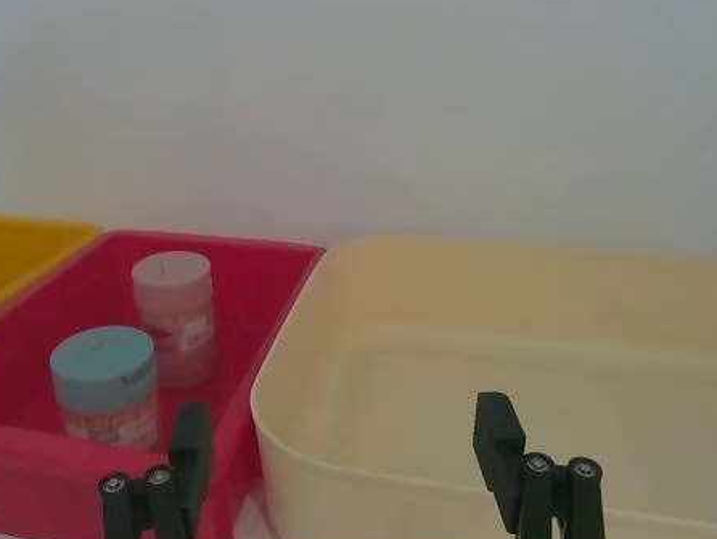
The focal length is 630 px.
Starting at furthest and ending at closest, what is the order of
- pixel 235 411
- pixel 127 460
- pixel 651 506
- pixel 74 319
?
1. pixel 74 319
2. pixel 651 506
3. pixel 235 411
4. pixel 127 460

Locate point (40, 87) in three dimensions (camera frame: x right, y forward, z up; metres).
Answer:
(-0.272, 0.523, 0.156)

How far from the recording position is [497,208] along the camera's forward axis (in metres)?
0.504

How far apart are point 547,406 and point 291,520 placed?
0.207 meters

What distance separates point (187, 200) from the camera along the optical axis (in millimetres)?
545

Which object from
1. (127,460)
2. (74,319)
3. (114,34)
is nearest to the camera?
(127,460)

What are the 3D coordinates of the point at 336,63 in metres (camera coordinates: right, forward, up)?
(-0.017, 0.477, 0.155)

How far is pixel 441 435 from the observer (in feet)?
1.270

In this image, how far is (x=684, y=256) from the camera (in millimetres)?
489

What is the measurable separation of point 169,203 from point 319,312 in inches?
8.60

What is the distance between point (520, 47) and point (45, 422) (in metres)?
0.398

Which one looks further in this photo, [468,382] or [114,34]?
[114,34]

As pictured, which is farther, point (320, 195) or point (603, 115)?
point (320, 195)

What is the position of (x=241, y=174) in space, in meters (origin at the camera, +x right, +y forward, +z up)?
(-0.098, 0.528, 0.080)

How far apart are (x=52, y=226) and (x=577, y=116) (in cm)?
41.2

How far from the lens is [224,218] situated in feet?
1.793

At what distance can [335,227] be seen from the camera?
536 millimetres

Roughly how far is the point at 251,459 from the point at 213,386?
103 mm

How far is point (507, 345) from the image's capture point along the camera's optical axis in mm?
474

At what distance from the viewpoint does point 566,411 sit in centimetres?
41.2

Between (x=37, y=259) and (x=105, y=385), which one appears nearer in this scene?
(x=105, y=385)

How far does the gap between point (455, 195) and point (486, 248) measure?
0.207ft

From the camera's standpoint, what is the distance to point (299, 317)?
0.357 meters
